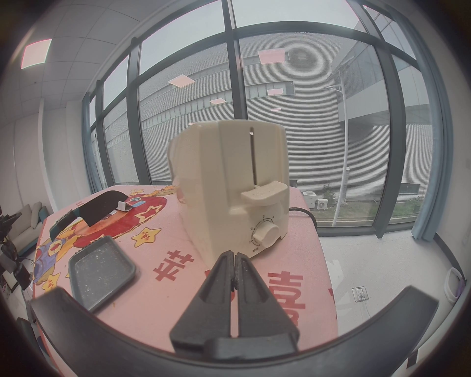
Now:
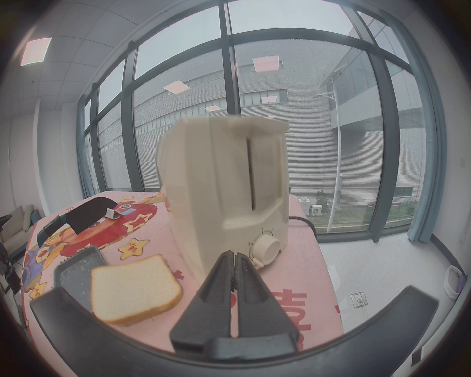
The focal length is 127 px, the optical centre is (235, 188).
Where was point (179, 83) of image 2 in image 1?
[183, 76]
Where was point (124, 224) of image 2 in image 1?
[136, 216]
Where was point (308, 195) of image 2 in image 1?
[314, 189]
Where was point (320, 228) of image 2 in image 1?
[325, 221]
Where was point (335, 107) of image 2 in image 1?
[342, 100]
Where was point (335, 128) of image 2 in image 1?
[342, 121]
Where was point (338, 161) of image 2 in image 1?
[345, 155]
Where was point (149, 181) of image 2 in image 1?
[156, 175]
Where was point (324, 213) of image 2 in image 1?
[329, 207]
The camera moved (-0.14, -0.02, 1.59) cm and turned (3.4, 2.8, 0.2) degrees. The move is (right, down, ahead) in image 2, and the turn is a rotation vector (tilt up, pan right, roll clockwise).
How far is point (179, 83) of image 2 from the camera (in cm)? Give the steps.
In image 1: (183, 76)
Lens distortion: too large to triangulate
Estimated depth ≈ 104.6 cm
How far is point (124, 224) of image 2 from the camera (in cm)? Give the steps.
In image 1: (136, 216)
Lens distortion: too large to triangulate
Estimated depth ≈ 24.4 cm
